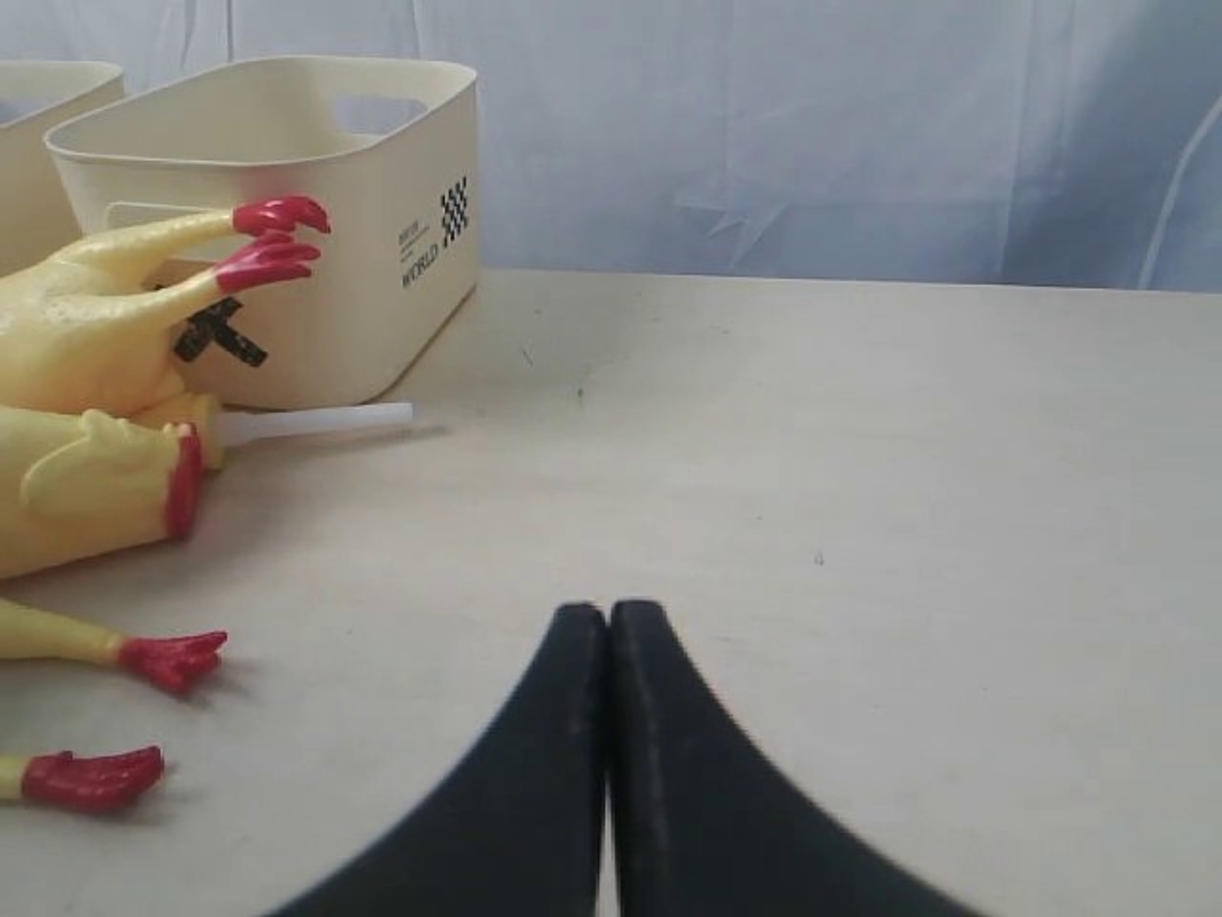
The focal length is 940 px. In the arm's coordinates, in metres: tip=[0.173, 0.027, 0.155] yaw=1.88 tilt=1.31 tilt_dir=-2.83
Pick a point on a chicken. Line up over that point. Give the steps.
Chicken: pixel (86, 335)
Where the gripper would land: below the picture
Error right in the picture ≈ -0.224 m
Error up in the picture ≈ 0.278 m
Picture right, in the arm's axes = (cos(yaw), sin(yaw)) = (cos(1.88), sin(1.88)) = (-0.304, 0.953)
Picture up, in the arm's axes = (-sin(yaw), cos(yaw)) = (-0.953, -0.304)
Move = error right × picture right + error up × picture up = -0.224 × (-0.304, 0.953) + 0.278 × (-0.953, -0.304) = (-0.197, -0.298) m
Goal = tip + move = (0.173, 0.027) + (-0.197, -0.298) = (-0.024, -0.271) m
Length of the move = √((-0.197)² + (-0.298)²) = 0.357 m
Lined up before moving (within 0.02 m)? 0.357 ≥ 0.02, so no
